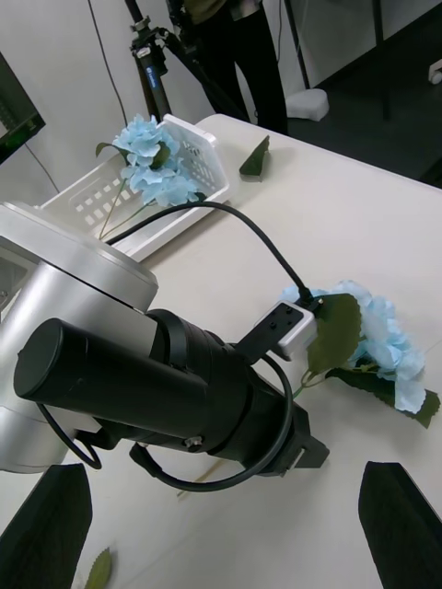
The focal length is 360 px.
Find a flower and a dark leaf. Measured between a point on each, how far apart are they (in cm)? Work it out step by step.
Flower: pixel (381, 336), depth ≈ 31.3 cm
Dark leaf: pixel (163, 154), depth ≈ 66.0 cm
Difference in the image plane ≈ 38.0 cm
Depth difference = 66.0 - 31.3 = 34.7 cm
Total distance = √(difference in the image plane² + depth difference²) = √(38.0² + 34.7²) = 51.5 cm
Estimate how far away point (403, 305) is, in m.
0.405
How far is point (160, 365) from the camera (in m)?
0.194
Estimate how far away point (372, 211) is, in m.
0.519
